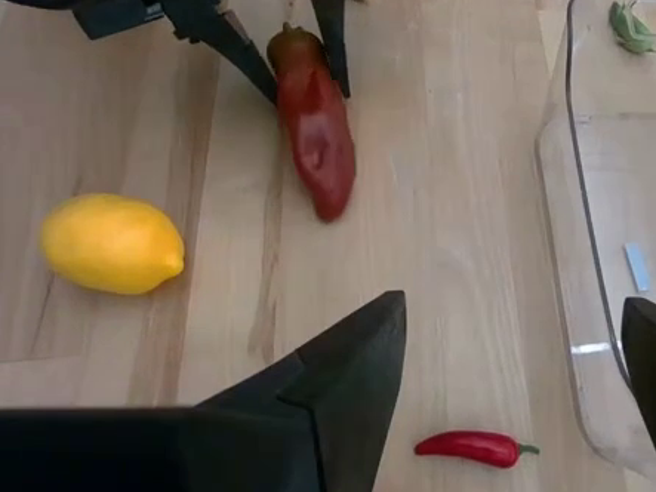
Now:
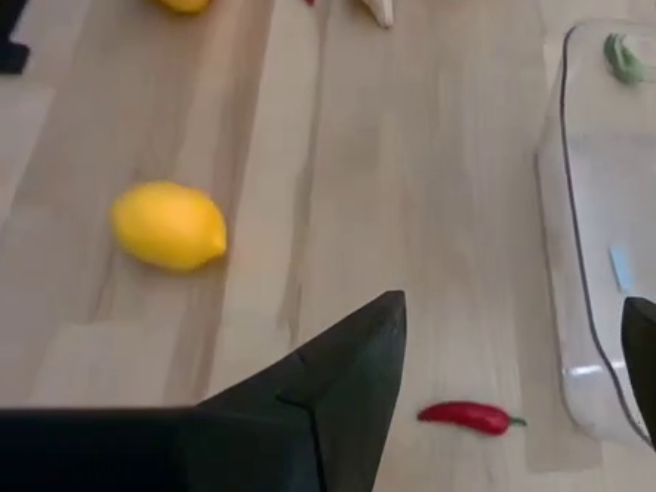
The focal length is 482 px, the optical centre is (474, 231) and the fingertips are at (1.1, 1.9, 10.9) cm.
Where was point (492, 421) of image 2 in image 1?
[500, 452]
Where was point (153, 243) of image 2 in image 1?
[93, 265]
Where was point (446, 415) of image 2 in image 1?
[447, 447]
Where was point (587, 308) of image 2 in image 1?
[605, 314]
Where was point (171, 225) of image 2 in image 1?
[115, 244]
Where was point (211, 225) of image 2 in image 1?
[164, 242]
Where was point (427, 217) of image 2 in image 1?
[416, 219]
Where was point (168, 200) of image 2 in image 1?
[110, 216]
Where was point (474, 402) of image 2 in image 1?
[479, 430]
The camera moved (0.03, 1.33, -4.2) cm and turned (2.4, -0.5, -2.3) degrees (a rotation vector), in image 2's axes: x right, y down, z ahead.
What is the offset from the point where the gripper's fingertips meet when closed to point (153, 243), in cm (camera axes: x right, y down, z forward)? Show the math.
Match in image 1: (93, 265)
Lens distortion: small
Corrected for the turn = (93, 265) rotated by (-2.4, 0.5, 2.3) degrees = (97, 270)
Shift in x = 97 - 153 = -56 px
Pixels from centre = 97 - 474 = -377 px
Depth = (focal length × move right - pixels from centre × move ahead) / shift = (482 × 0.03 - (-377) × (-4.2)) / (-56) = (14.46 - 1583.4) / (-56) = -1568.94 / (-56) = 28.0 cm
Right of the camera ≈ -18.9 cm
Down from the camera ≈ 0.7 cm
Offset = (right, down, depth) - fingertips = (-18.9, 0.7, 28.0) - (1.1, 1.9, 10.9) = (-20.0, -1.2, 17.1) cm
Between the fingers? no
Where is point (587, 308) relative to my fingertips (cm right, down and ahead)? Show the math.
Match in image 1: (605, 314)
Lens distortion: small
Corrected for the turn = (605, 314) rotated by (-2.4, 0.5, 2.3) degrees = (607, 341)
Shift in y = 341 - 308 = 33 px
Pixels from centre = 341 - 231 = 110 px
Depth = (focal length × move down - pixels from centre × move ahead) / shift = (482 × 1.33 - 110 × (-4.2)) / 33 = (641.06 - (-462)) / 33 = 1103.06 / 33 = 33.4 cm
Right of the camera = (x - centre x) × depth / focal length = (587 - 474) × 33.4 / 482 = 7.8 cm
Down from the camera = (y - centre y) × depth / focal length = (308 - 231) × 33.4 / 482 = 5.3 cm
Offset = (right, down, depth) - fingertips = (7.8, 5.3, 33.4) - (1.1, 1.9, 10.9) = (6.7, 3.4, 22.5) cm
Between the fingers? no
